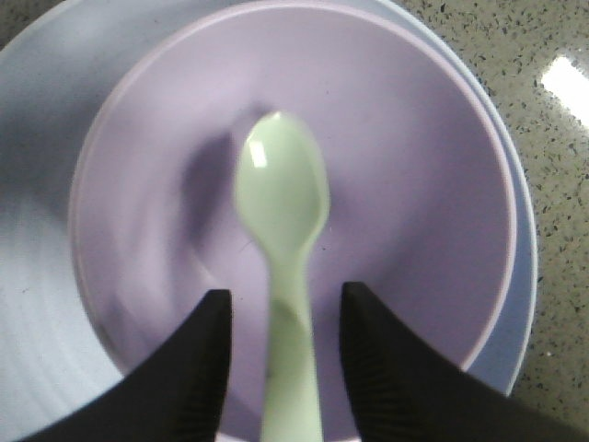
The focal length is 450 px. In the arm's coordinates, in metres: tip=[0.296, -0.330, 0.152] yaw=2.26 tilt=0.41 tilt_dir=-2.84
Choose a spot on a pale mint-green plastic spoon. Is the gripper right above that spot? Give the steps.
Pale mint-green plastic spoon: pixel (281, 177)
Going straight down, the gripper lands at: (271, 296)
Error right in the image ≈ 0.008 m
Error up in the image ≈ 0.039 m
Image right, in the arm's axes = (cos(yaw), sin(yaw)) = (cos(2.26), sin(2.26)) = (-0.636, 0.772)
Image up, in the arm's axes = (-sin(yaw), cos(yaw)) = (-0.772, -0.636)
Move = error right * image right + error up * image up = 0.008 * (-0.636, 0.772) + 0.039 * (-0.772, -0.636) = (-0.035, -0.019) m
New position = tip + move = (0.296, -0.330) + (-0.035, -0.019) = (0.261, -0.349) m
Length of the move = sqrt((-0.035)^2 + (-0.019)^2) = 0.040 m
Lined up (within 0.02 m)? 0.040 >= 0.02, so no
